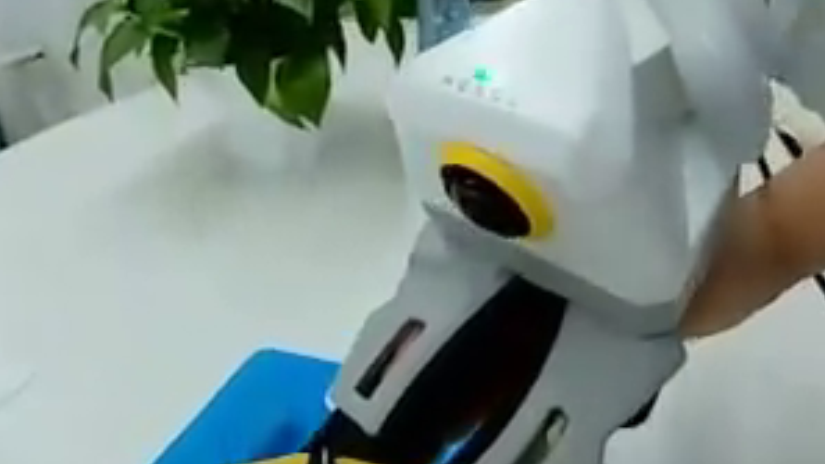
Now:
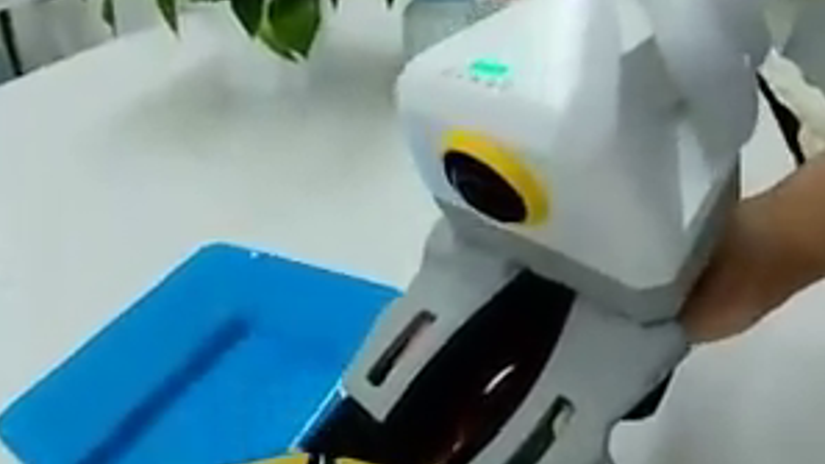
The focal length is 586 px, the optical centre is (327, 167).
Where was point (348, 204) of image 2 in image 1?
[382, 281]
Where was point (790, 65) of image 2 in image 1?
[788, 92]
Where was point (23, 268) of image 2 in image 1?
[38, 368]
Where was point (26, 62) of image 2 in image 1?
[8, 128]
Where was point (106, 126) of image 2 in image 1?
[107, 202]
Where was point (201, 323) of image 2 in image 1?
[253, 432]
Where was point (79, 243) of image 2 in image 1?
[96, 338]
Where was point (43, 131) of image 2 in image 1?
[39, 209]
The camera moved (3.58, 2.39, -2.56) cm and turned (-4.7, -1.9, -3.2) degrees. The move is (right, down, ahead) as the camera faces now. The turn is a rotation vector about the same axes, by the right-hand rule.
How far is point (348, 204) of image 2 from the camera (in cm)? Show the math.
Match in image 1: (382, 281)
Lens distortion: small
With the camera's turn undone = (382, 281) rotated by (4.7, 1.9, 3.2) degrees = (396, 236)
Parallax in x = 396 - 348 = 48 px
Pixels from centre = 396 - 327 = 69 px
Depth = (focal length × move right - pixels from centre × move ahead) / parallax = (586 × 3.58 - 69 × (-2.56)) / 48 = (2097.88 - (-176.64)) / 48 = 2274.52 / 48 = 47.4 cm
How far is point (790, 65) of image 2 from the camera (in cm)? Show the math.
Match in image 1: (788, 92)
Lens distortion: too large to triangulate
Depth ≈ 97.5 cm
